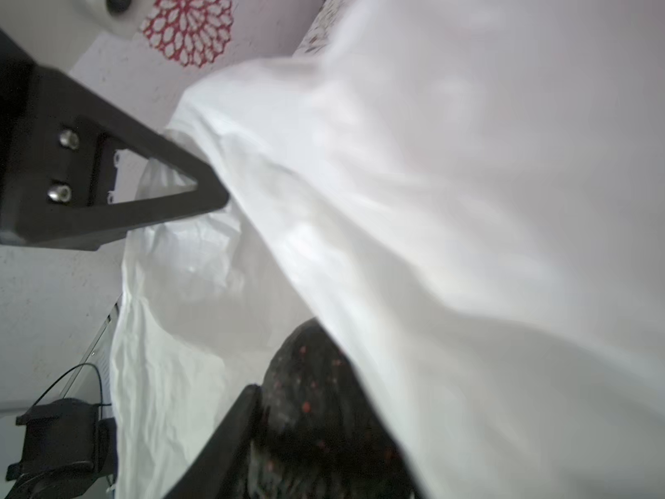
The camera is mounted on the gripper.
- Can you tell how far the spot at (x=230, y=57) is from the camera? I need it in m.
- 0.54 meters
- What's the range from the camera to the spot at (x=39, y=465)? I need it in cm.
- 30 centimeters
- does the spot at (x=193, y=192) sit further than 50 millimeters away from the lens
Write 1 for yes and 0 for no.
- 1
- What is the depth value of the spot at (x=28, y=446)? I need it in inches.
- 12 inches
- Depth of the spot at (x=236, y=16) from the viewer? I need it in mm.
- 519 millimeters
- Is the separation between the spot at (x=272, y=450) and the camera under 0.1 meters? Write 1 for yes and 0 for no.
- 1
